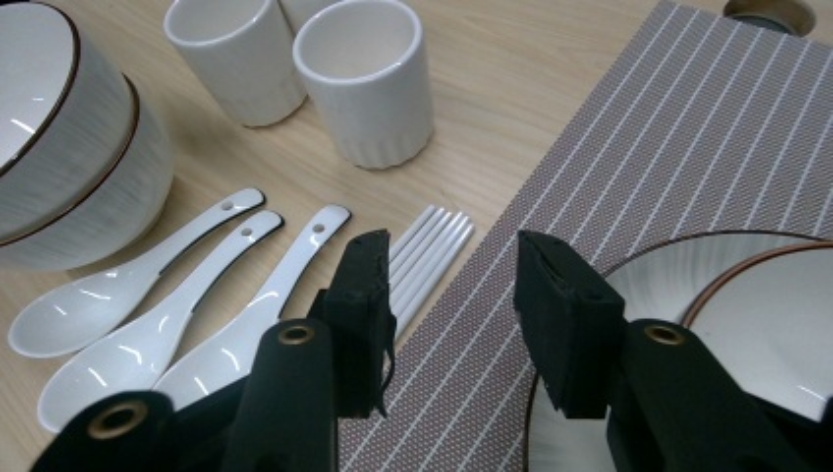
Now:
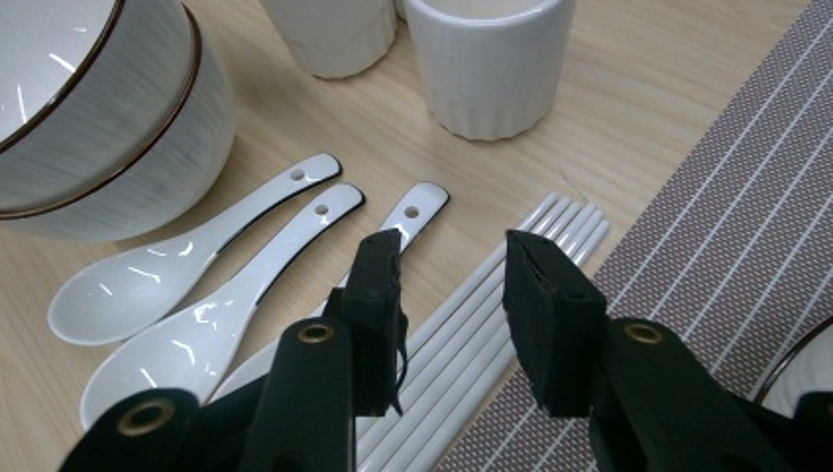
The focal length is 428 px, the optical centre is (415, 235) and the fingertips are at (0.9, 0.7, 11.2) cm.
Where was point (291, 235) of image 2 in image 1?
[221, 254]
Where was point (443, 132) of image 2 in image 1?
[347, 164]
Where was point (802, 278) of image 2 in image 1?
[609, 261]
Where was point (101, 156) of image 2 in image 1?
[56, 196]
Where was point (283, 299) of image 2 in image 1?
[215, 306]
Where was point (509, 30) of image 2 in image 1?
[378, 83]
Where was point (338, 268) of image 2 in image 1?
[261, 278]
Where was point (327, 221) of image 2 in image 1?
[251, 240]
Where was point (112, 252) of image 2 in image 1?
[66, 281]
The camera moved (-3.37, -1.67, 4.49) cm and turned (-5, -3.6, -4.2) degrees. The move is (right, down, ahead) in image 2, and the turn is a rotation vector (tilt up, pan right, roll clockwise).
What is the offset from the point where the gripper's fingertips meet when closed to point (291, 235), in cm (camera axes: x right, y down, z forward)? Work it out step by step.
In image 1: (221, 254)
Lens distortion: small
With the camera's turn undone = (221, 254) rotated by (5, 3.6, 4.2) degrees = (253, 204)
Parallax in x = 253 − 291 = -38 px
Pixels from centre = 253 − 415 = -162 px
Depth = (focal length × move right − pixels from centre × move ahead) / parallax = (428 × (-3.37) − (-162) × 4.49) / (-38) = (-1442.36 − (-727.38)) / (-38) = -714.98 / (-38) = 18.8 cm
Right of the camera = (x − centre x) × depth / focal length = (291 − 415) × 18.8 / 428 = -5.4 cm
Down from the camera = (y − centre y) × depth / focal length = (235 − 235) × 18.8 / 428 = 0.0 cm
Offset = (right, down, depth) − fingertips = (-5.4, 0.0, 18.8) − (0.9, 0.7, 11.2) = (-6.3, -0.7, 7.6) cm
Between the fingers? no
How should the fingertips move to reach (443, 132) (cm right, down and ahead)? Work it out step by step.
In image 1: (347, 164)
Lens distortion: small
With the camera's turn undone = (347, 164) rotated by (5, 3.6, 4.2) degrees = (380, 122)
Parallax in x = 380 − 443 = -63 px
Pixels from centre = 380 − 415 = -35 px
Depth = (focal length × move right − pixels from centre × move ahead) / parallax = (428 × (-3.37) − (-35) × 4.49) / (-63) = (-1442.36 − (-157.15)) / (-63) = -1285.21 / (-63) = 20.4 cm
Right of the camera = (x − centre x) × depth / focal length = (443 − 415) × 20.4 / 428 = 1.3 cm
Down from the camera = (y − centre y) × depth / focal length = (132 − 235) × 20.4 / 428 = -4.9 cm
Offset = (right, down, depth) − fingertips = (1.3, -4.9, 20.4) − (0.9, 0.7, 11.2) = (0.4, -5.6, 9.2) cm
Between the fingers? no
